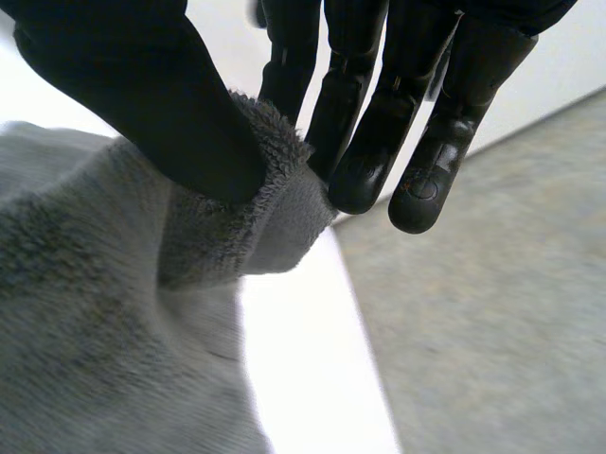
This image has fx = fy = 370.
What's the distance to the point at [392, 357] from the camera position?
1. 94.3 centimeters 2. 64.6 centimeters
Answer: 2.
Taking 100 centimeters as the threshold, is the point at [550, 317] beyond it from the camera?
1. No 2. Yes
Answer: 1.
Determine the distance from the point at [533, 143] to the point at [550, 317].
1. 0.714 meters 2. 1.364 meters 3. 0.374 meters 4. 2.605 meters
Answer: 3.
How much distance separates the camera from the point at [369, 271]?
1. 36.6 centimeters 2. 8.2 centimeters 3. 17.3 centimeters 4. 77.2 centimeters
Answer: 4.
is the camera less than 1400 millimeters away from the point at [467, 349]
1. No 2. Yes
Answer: 2.
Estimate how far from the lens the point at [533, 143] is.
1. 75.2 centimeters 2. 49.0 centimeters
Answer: 1.
